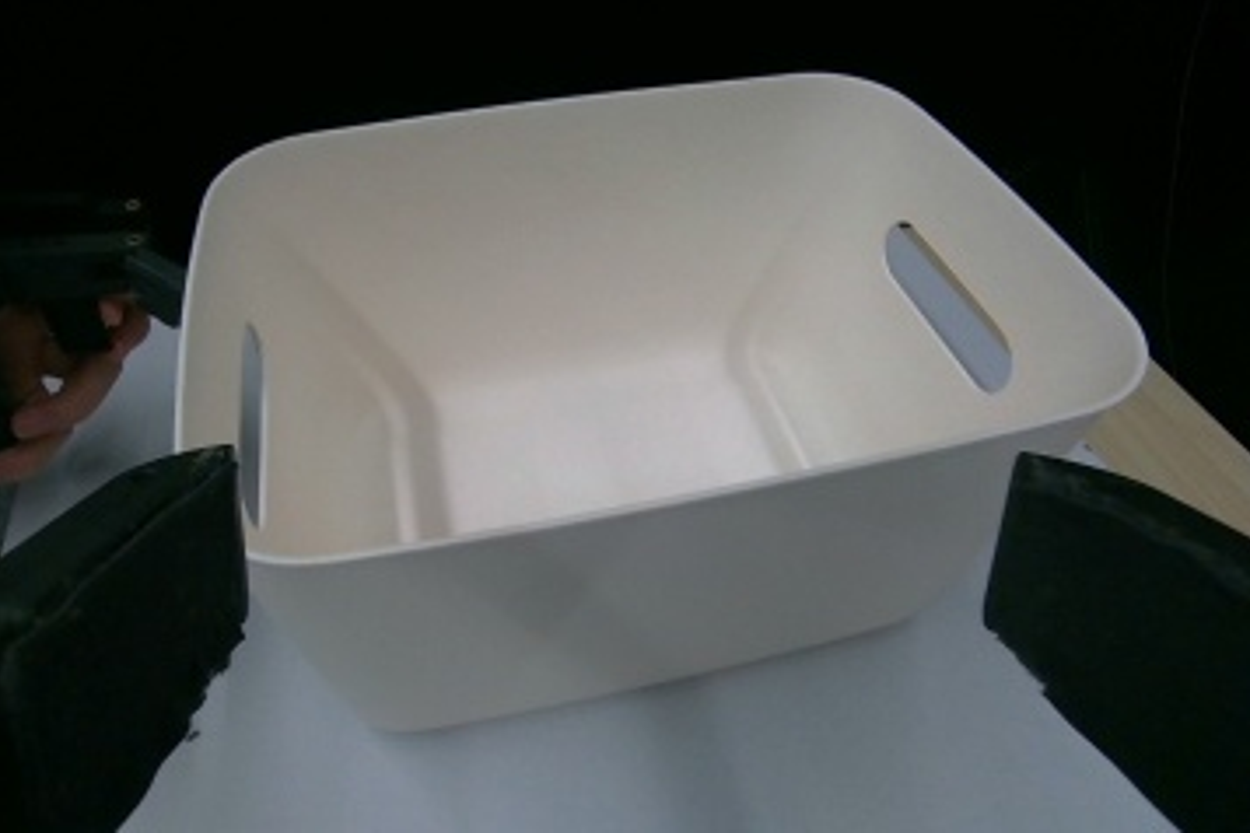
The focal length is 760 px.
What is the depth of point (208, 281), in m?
0.235
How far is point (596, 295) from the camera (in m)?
0.367
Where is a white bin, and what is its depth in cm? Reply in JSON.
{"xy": [579, 376], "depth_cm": 39.5}
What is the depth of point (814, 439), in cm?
36.8
